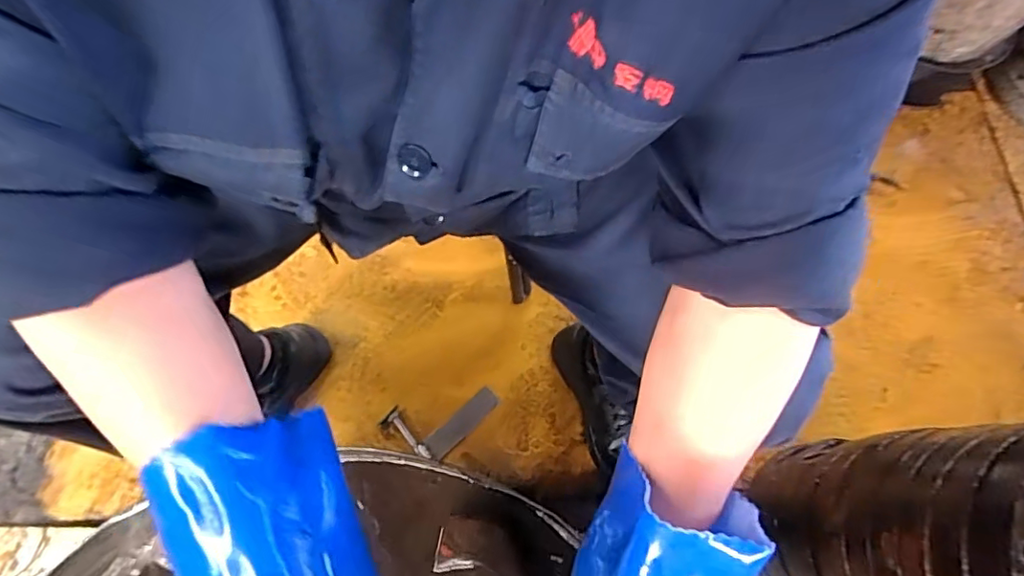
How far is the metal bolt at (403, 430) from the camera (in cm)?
79.9
